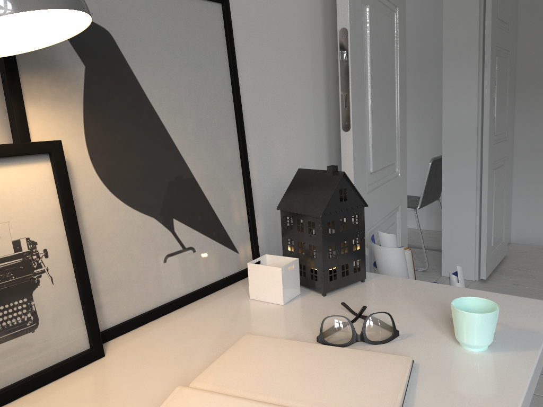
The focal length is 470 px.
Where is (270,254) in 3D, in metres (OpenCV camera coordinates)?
(0.00, 0.14, 1.28)

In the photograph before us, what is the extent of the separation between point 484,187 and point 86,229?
2.74 metres

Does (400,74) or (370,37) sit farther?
(400,74)

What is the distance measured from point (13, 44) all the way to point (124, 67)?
0.24 meters

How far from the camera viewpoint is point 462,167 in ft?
9.90

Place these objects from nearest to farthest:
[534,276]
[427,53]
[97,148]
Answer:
1. [97,148]
2. [534,276]
3. [427,53]

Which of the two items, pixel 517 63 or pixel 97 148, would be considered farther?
pixel 517 63

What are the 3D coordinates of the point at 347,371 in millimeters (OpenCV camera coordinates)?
(100, 222, 616)

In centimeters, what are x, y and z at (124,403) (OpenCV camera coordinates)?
(-19, 26, 60)

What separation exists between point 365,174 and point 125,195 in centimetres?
79

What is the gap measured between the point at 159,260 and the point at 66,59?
0.37 metres

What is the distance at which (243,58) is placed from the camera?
1.14m

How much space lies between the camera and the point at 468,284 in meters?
3.04

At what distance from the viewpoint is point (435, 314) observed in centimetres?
81

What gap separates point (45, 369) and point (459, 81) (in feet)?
9.51

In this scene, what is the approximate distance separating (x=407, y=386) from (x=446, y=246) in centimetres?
276

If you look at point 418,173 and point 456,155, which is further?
point 418,173

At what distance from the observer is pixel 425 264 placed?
11.5ft

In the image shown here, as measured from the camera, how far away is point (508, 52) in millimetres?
3178

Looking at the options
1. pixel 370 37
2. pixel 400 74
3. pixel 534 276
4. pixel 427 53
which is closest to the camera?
pixel 370 37

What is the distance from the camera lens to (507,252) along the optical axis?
3.55 metres

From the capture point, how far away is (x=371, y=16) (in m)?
1.40

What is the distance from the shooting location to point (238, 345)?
71 cm
